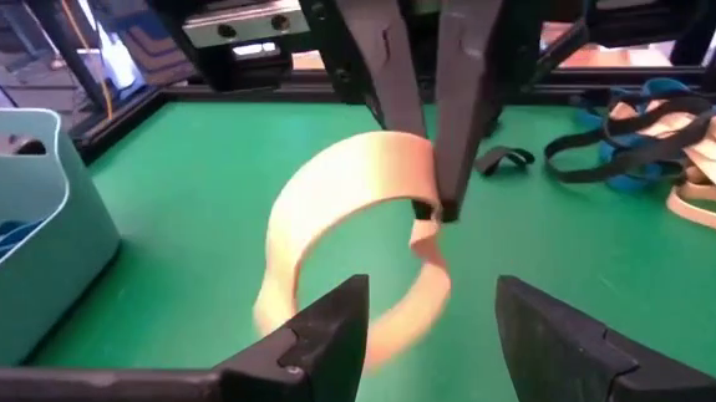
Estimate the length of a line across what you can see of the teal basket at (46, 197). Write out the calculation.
Physical size ≈ 15.7 cm
Edges: (56, 115), (56, 322)
Apparent size = 322 − 115 = 207 px
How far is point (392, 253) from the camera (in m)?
0.33
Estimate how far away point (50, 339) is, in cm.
30.1
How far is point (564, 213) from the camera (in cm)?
34.6
